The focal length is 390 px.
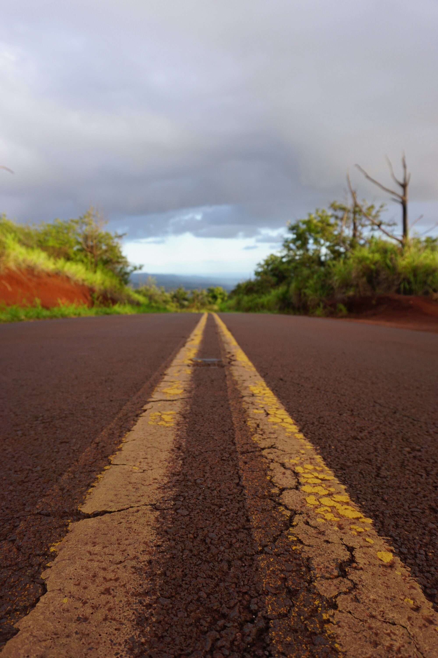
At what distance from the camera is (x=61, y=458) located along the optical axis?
65.6 inches

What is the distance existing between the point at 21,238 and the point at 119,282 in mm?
5361

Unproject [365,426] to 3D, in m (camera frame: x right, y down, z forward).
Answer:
(0.80, 0.53, 2.12)

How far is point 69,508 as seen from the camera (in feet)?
4.18

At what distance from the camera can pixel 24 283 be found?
13.1 metres

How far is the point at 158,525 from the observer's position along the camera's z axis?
1.18m

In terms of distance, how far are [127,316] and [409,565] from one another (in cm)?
1268

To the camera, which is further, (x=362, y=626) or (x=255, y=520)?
(x=255, y=520)

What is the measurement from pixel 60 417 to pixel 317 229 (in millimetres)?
24389

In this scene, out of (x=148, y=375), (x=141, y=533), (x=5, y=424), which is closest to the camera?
(x=141, y=533)

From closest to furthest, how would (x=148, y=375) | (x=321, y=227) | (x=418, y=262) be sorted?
1. (x=148, y=375)
2. (x=418, y=262)
3. (x=321, y=227)

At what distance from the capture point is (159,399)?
2607mm

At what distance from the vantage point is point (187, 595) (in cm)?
90

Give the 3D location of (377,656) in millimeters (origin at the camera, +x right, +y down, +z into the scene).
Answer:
(307, 636, 761)

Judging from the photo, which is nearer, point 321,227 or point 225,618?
point 225,618

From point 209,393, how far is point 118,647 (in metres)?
1.99

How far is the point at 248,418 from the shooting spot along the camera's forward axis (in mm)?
2199

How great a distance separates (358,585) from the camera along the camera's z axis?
944mm

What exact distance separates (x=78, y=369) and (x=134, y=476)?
2.33 metres

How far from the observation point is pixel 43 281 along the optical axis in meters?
14.1

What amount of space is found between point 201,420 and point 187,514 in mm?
916

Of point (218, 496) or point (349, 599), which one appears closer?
point (349, 599)

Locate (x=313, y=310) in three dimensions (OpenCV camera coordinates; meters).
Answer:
(4.24, -0.84, 17.64)
